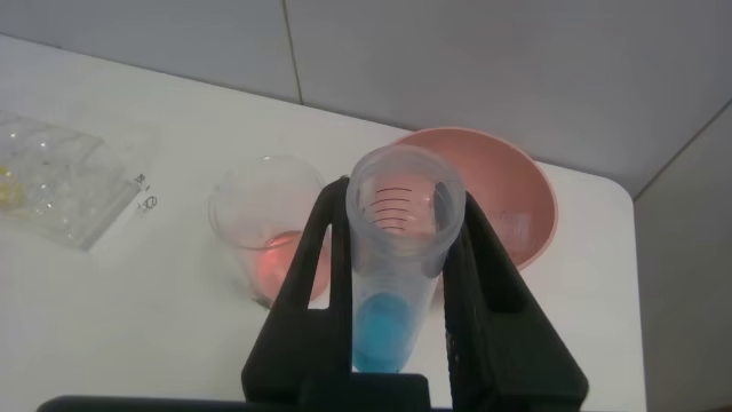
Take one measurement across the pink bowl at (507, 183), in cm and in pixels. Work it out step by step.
Physical size ≈ 13.4 cm
Edge pixels: (440, 128), (551, 240)
Size in the image = √((551 − 440)² + (240 − 128)²) = 158 px
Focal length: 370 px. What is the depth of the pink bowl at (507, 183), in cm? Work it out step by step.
Depth = focal length × physical size / size in the image = 370 × 13.4 / 158 = 31.4 cm
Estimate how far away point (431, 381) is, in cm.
28.1
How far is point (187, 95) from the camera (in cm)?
48.6
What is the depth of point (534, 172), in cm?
30.9
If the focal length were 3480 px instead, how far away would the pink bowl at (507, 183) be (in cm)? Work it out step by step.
Depth = focal length × physical size / size in the image = 3480 × 13.4 / 158 = 295.1 cm
